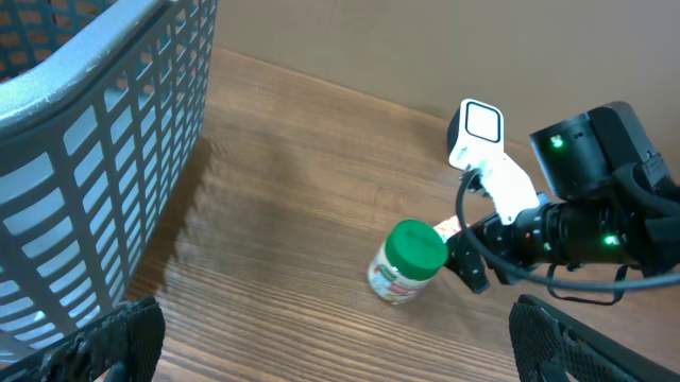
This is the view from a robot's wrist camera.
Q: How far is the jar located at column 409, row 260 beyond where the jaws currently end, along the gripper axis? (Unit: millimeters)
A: 219 millimeters
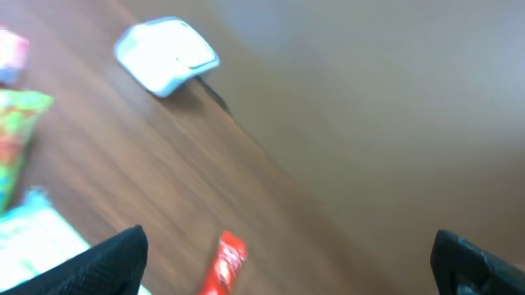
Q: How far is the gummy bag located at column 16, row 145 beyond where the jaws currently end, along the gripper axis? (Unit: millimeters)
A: 121 millimeters
